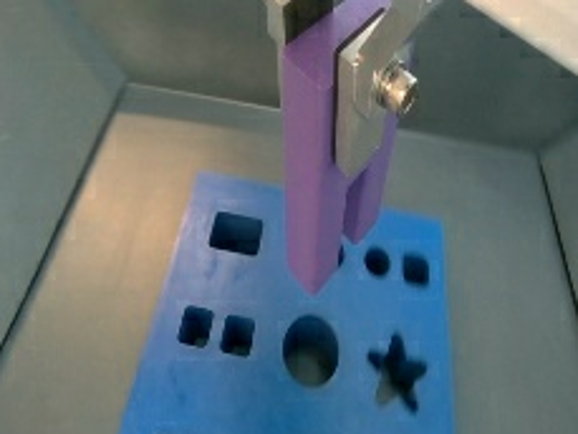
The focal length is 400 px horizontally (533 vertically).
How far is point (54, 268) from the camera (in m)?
0.362
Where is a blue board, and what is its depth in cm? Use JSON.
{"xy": [253, 394], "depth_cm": 27.8}
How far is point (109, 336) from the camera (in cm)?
33.8
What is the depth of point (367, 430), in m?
0.274
